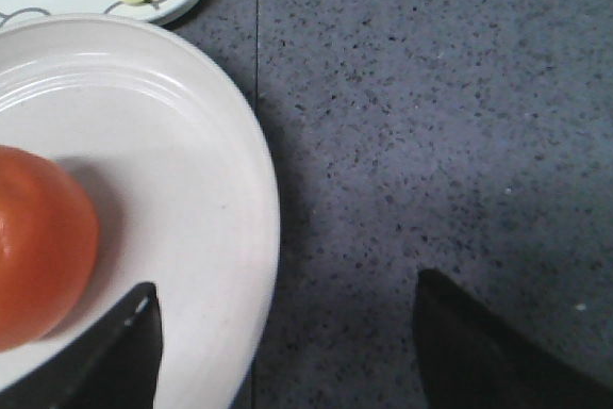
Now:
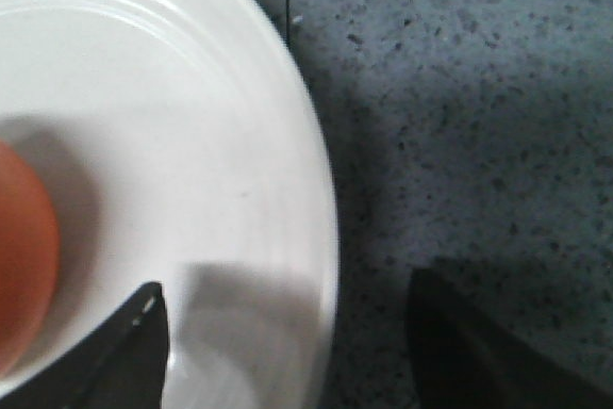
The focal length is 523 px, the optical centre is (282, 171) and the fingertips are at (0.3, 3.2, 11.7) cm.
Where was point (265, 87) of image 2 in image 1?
[239, 135]
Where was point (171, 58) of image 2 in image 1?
[177, 118]
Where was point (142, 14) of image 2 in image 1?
[159, 90]
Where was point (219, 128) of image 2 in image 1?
[208, 163]
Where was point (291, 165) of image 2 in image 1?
[253, 184]
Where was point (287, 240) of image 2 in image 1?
[250, 235]
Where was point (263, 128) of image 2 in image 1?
[237, 163]
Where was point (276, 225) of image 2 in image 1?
[243, 226]
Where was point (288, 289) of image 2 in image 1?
[250, 266]
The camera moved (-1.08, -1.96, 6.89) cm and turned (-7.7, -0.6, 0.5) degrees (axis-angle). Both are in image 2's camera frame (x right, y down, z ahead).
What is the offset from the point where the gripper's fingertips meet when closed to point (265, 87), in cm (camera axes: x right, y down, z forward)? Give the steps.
Same point in image 1: (239, 135)
Lens distortion: small
With the camera's turn undone = (239, 135) rotated by (7.7, 0.6, -0.5) degrees = (243, 64)
Disparity in y = 64 - 87 = -23 px
Pixels from centre = 64 - 171 = -107 px
Depth = (focal length × move down - pixels from centre × move ahead) / disparity = (523 × (-1.96) - (-107) × 6.89) / (-23) = (-1025.08 - (-737.23)) / (-23) = -287.85 / (-23) = 12.5 cm
Right of the camera = (x - centre x) × depth / focal length = (265 - 282) × 12.5 / 523 = -0.4 cm
Down from the camera = (y - centre y) × depth / focal length = (87 - 171) × 12.5 / 523 = -2.0 cm
From the fingertips = (right, down, depth) - fingertips = (-0.4, -2.0, 12.5) - (0.3, 3.2, 11.7) = (-0.7, -5.2, 0.8) cm
Between the fingers? no
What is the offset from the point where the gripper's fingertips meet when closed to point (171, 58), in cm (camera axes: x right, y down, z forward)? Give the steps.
Same point in image 1: (177, 118)
Lens distortion: small, but the point shifts too little to triangulate reliably
Depth by eye ≈ 14.7 cm
Right of the camera = (x - centre x) × depth / focal length = (171 - 282) × 14.7 / 523 = -3.1 cm
Down from the camera = (y - centre y) × depth / focal length = (58 - 171) × 14.7 / 523 = -3.2 cm
From the fingertips = (right, down, depth) - fingertips = (-3.1, -3.2, 14.7) - (0.3, 3.2, 11.7) = (-3.4, -6.4, 3.0) cm
Between the fingers? no
